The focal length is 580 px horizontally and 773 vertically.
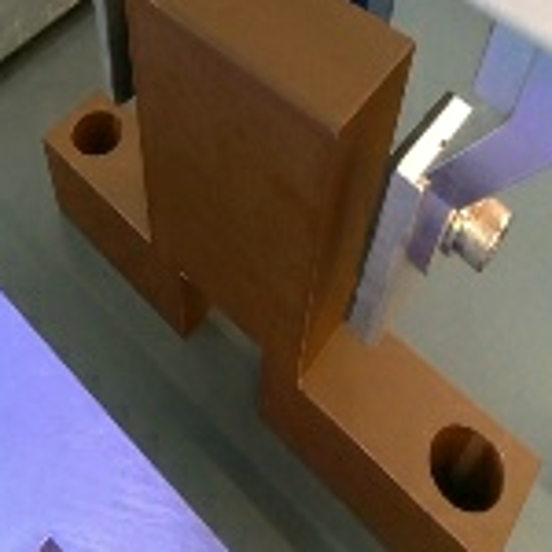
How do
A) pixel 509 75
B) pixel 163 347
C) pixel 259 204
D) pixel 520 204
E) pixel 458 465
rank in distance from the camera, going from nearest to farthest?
pixel 509 75
pixel 259 204
pixel 458 465
pixel 163 347
pixel 520 204

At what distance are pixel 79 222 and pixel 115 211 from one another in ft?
0.124

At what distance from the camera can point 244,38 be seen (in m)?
0.124

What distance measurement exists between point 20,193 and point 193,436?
4.46 inches

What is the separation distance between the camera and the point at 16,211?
228 mm

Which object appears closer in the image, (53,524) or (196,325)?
(53,524)

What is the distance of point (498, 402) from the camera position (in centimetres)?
20.5

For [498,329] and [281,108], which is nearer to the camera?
[281,108]

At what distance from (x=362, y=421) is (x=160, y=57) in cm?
9.1

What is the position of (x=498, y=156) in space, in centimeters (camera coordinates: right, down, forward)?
(3.8, -1.6, 10.6)

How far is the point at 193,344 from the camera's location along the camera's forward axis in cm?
20.6

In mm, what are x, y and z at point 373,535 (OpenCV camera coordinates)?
(29, 59, 179)

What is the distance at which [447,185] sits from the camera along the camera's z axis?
114 millimetres

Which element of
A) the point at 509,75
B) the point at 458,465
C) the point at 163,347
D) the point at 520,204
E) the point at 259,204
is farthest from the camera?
the point at 520,204

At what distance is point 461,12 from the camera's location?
12.33 inches

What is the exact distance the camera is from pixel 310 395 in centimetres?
16.5

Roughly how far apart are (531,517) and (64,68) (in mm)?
241

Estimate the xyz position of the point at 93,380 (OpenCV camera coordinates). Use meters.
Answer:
(-0.064, 0.028, 0.195)

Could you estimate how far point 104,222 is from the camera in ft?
0.670

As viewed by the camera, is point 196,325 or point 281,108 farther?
point 196,325

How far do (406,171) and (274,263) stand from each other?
43 millimetres

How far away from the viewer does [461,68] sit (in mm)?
291
